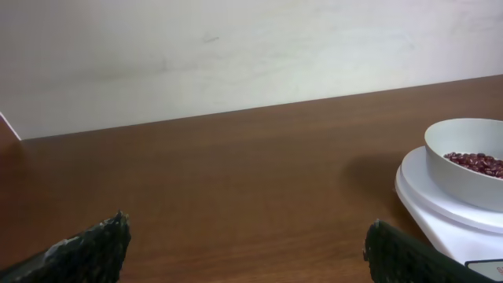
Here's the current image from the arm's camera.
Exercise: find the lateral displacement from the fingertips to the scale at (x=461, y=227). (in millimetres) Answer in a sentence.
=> Measured sideways from the fingers, the position of the scale at (x=461, y=227) is 207 mm to the right.
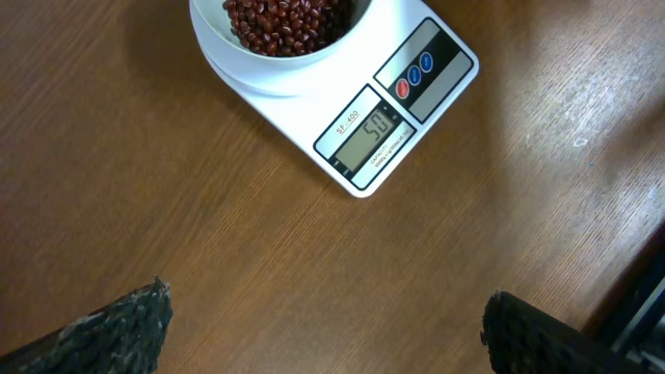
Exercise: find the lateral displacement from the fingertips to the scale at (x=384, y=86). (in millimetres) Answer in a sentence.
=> Measured sideways from the fingers, the position of the scale at (x=384, y=86) is 42 mm to the right.
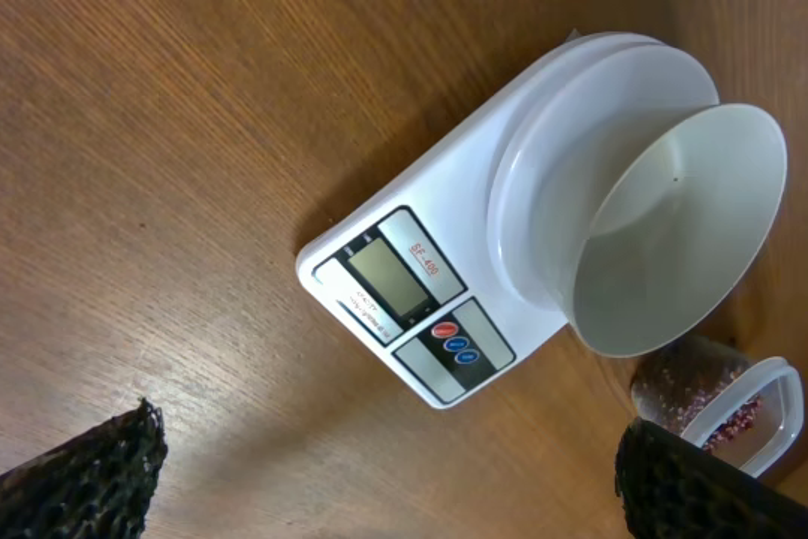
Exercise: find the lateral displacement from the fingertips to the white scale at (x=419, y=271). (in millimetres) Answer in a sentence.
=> Measured sideways from the fingers, the position of the white scale at (x=419, y=271) is 11 mm to the right.
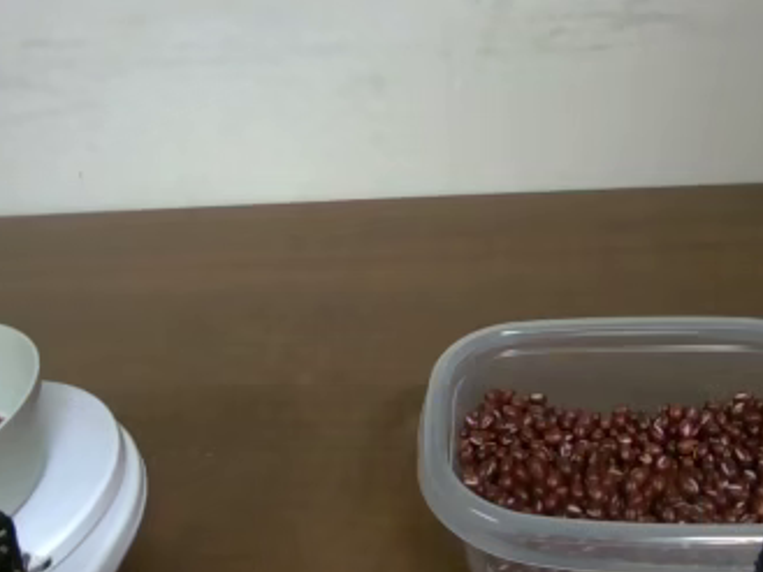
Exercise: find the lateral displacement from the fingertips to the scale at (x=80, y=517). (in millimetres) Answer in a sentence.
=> Measured sideways from the fingers, the position of the scale at (x=80, y=517) is 123 mm to the left.
